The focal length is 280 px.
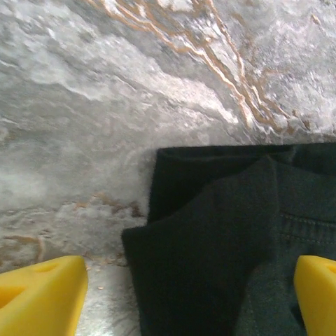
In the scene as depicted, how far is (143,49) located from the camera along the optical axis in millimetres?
107

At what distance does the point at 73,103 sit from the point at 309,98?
0.130 meters

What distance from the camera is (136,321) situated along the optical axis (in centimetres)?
10.7

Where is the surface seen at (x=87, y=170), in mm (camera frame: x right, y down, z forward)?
(-28, 1, 98)

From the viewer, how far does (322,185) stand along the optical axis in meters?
0.114

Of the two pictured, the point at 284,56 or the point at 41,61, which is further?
the point at 284,56

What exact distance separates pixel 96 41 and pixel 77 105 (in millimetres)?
24

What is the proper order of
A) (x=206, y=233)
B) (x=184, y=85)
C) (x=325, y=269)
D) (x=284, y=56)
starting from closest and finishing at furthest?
1. (x=325, y=269)
2. (x=206, y=233)
3. (x=184, y=85)
4. (x=284, y=56)

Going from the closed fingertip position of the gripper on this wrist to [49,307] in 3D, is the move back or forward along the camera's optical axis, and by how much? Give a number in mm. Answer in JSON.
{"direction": "back", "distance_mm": 19}

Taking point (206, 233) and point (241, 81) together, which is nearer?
point (206, 233)

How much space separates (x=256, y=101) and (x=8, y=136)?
10.8cm

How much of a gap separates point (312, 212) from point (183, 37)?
3.59 inches

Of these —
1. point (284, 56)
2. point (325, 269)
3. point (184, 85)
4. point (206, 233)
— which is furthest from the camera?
point (284, 56)

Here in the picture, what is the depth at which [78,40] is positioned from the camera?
9.6 cm

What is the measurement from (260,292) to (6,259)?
0.276 feet

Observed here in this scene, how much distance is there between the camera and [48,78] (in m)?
0.092

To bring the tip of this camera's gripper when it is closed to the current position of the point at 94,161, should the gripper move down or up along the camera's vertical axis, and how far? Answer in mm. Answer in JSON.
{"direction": "up", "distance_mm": 37}

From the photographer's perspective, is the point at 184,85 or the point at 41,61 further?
the point at 184,85

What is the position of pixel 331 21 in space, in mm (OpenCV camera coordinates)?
(103, -92, 164)

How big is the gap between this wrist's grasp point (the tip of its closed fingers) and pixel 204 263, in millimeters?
6

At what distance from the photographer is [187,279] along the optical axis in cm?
9.6

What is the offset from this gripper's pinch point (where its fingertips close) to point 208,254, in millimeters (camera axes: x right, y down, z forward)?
(7, -5, 2)

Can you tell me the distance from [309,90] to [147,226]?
0.410 ft

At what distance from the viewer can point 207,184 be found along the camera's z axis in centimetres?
10.3

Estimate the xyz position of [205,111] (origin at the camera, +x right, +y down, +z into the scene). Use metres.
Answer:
(0.017, -0.025, 0.121)

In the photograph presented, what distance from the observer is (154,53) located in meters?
0.109

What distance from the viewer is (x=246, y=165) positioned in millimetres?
109
